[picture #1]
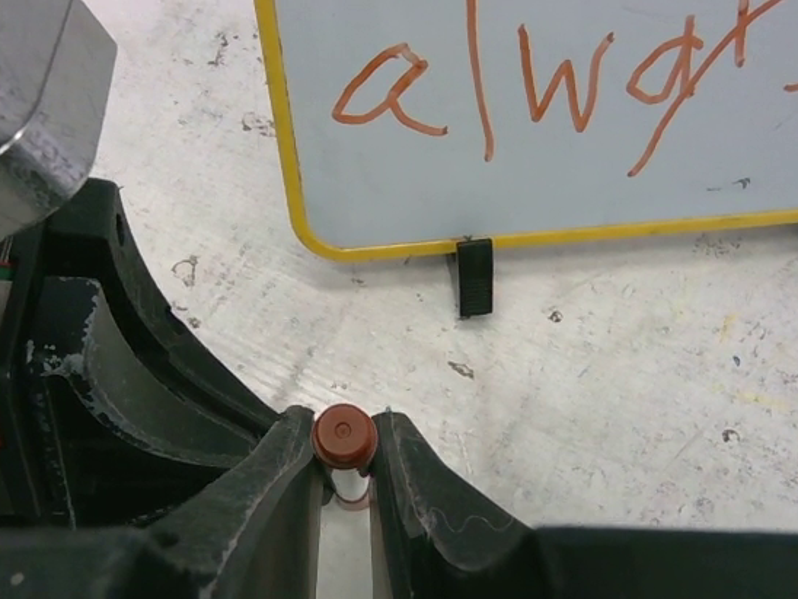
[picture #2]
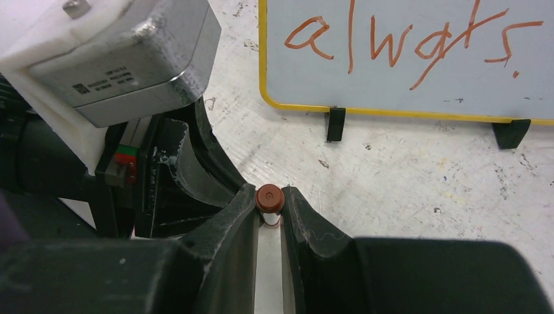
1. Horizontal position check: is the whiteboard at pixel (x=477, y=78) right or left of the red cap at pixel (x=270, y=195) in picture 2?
right
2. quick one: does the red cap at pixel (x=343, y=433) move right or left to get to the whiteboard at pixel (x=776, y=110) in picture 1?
right
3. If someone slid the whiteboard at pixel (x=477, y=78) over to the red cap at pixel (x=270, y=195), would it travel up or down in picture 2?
down
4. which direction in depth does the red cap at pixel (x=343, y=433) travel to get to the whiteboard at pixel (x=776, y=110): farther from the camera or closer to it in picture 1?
farther
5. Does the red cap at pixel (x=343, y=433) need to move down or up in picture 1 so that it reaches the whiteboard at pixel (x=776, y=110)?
up
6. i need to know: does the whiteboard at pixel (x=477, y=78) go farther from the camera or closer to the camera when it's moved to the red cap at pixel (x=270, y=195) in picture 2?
closer
